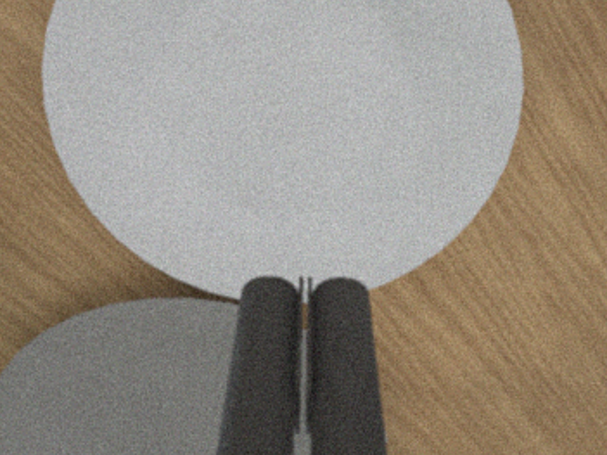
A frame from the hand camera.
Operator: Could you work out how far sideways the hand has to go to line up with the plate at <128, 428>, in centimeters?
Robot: 8.9cm left.
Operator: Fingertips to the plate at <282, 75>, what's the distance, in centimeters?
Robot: 10.6cm.
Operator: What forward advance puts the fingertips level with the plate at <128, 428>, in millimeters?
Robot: 93mm.
